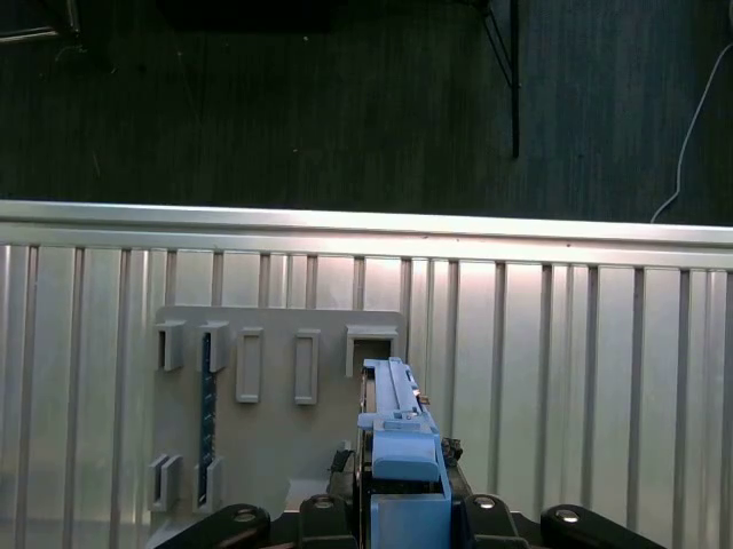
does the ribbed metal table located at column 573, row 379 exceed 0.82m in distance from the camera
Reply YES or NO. NO
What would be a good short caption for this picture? Robot gripper beside a grey slotted fixture
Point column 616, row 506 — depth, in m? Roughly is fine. 0.38m
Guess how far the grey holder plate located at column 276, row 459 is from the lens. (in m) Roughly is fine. 0.37m
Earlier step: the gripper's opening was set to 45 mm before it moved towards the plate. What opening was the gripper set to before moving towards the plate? The gripper's opening was set to 45 mm.
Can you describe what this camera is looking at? A light blue and black gripper reaches over a ribbed, silvery metal surface. To its left is a grey plate with several raised holders, and a thin dark strip stands in one pair of them. Beyond the metal edge is a dark floor with a pale cable on the right.
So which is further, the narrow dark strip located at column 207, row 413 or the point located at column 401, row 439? The narrow dark strip
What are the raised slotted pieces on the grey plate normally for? Holding parts in place
